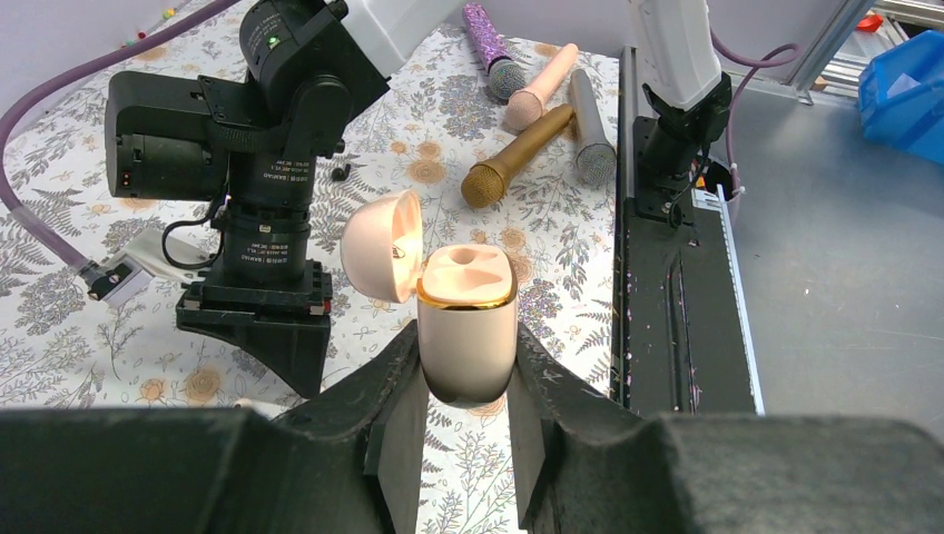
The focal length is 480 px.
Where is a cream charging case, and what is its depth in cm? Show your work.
Position in the image: (463, 284)
Edges: (377, 200), (509, 378)
Apparent span = sqrt((509 - 377)^2 + (378 - 200)^2) = 222 px
True span: about 4.9 cm
Distance from the camera = focal length * true span / apparent span = 480 * 4.9 / 222 = 10.6 cm
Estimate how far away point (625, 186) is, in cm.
62.7
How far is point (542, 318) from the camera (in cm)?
47.7
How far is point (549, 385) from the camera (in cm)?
9.3
